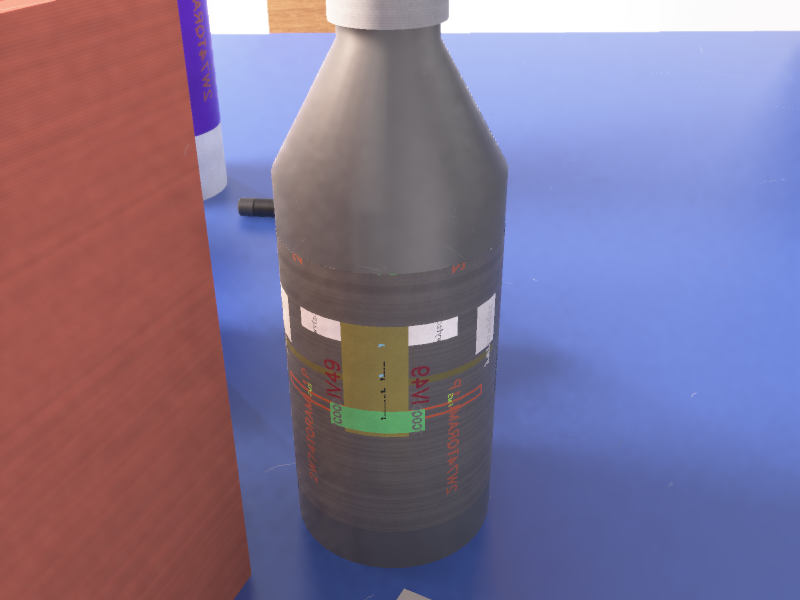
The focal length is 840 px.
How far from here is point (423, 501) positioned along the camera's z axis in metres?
0.243

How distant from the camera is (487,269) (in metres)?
0.219

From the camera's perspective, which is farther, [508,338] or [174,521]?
[508,338]

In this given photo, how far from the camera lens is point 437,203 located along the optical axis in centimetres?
19.9

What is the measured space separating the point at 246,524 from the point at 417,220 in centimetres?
12.8

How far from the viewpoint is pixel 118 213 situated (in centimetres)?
16.7

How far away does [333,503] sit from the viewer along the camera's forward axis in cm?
24.8

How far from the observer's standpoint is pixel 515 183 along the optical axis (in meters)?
0.531

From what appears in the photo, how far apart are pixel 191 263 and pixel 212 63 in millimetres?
333

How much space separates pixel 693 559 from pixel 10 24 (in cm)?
23.0

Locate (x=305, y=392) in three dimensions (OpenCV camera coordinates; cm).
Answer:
(-2.7, 2.6, 23.6)

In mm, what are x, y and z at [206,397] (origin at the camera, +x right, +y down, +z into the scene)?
(-48, 24, 210)

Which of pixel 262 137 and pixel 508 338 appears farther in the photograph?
pixel 262 137

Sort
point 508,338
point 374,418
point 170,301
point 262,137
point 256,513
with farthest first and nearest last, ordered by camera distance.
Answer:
1. point 262,137
2. point 508,338
3. point 256,513
4. point 374,418
5. point 170,301

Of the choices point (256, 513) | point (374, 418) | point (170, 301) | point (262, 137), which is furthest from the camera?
point (262, 137)

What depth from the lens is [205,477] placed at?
8.53 inches

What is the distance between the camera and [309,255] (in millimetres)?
211

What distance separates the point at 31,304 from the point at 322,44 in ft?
2.561

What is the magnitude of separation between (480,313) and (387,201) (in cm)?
4.4

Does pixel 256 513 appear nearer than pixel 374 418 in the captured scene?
No

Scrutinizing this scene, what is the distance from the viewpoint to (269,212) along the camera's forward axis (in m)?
0.480

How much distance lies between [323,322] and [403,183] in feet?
0.145

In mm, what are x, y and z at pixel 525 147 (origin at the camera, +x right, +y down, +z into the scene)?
(88, -107, 591)
